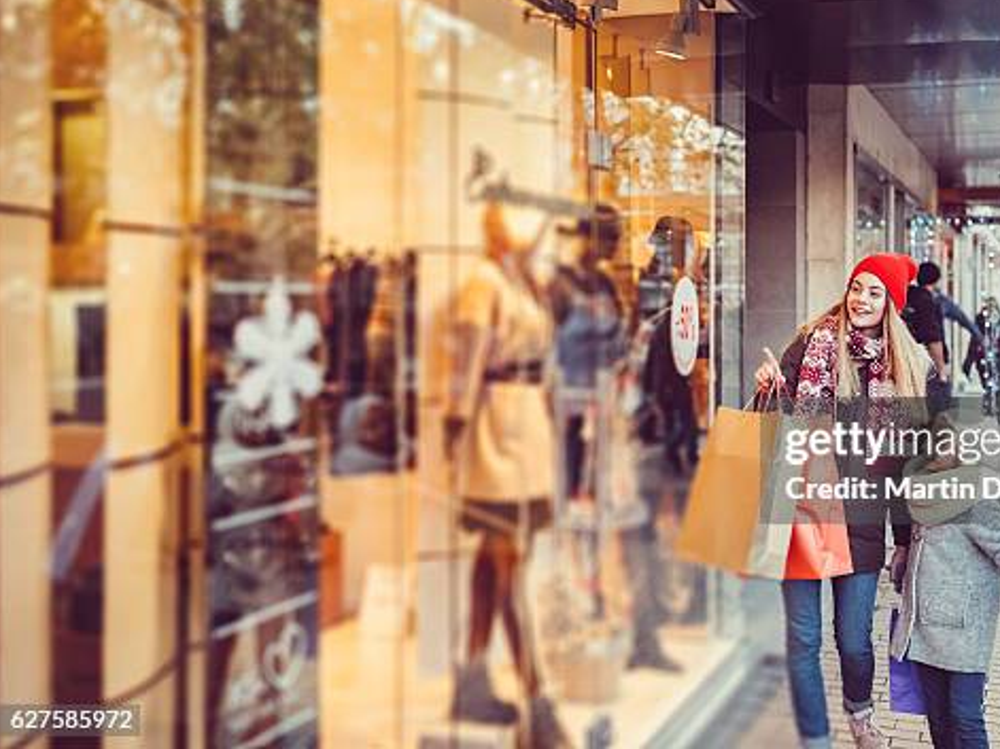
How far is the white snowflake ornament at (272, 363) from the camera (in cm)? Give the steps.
Endpoints: (277, 276), (277, 430)
Actual size ≈ 32.1 cm
Apparent size = 430 − 276 = 154 px
Focal length ≈ 1210 px
Depth = focal length × actual size / apparent size = 1210 × 32.1 / 154 = 252.2 cm
